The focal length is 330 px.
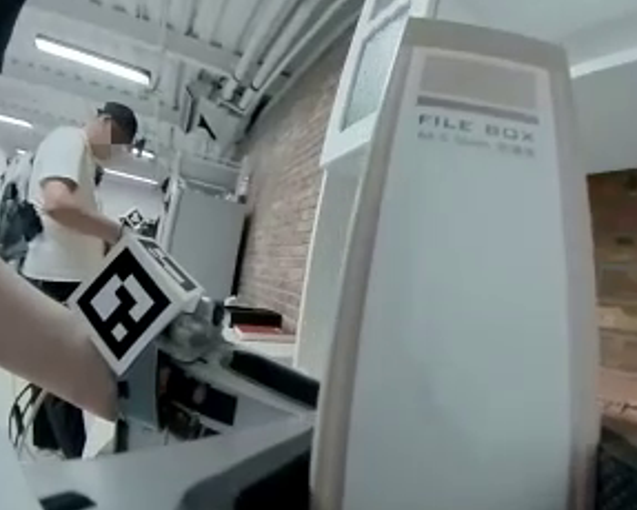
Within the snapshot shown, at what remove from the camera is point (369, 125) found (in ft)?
1.784

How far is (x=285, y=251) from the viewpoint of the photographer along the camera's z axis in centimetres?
186.6

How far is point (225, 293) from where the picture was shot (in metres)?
2.708

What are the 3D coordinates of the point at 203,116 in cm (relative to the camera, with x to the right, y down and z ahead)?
(-121.2, -134.6, 343.6)

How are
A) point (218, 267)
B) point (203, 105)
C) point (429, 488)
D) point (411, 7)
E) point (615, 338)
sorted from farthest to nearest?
point (203, 105) > point (218, 267) > point (411, 7) > point (615, 338) > point (429, 488)

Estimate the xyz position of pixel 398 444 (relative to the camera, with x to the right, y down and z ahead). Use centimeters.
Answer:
(1.6, 4.5, 7.3)

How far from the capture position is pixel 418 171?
99 millimetres

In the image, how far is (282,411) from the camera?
207mm

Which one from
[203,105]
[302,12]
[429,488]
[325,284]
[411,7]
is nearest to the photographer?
[429,488]

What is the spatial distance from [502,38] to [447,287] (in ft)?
0.332

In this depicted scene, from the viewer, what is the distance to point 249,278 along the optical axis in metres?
2.508

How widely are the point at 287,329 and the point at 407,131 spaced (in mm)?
1596

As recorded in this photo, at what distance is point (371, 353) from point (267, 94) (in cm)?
359.2

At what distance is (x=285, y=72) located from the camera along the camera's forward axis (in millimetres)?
2806

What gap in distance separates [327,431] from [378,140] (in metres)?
0.087

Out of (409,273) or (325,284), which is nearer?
(409,273)

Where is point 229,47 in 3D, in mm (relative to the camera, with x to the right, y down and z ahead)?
(-901, -1800, 2910)

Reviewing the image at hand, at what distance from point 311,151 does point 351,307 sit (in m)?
1.827

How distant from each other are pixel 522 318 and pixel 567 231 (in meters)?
0.032

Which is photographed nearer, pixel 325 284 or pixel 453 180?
pixel 453 180

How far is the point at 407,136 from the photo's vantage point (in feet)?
0.339

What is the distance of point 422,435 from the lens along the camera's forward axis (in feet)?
0.235

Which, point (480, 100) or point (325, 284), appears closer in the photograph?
point (480, 100)
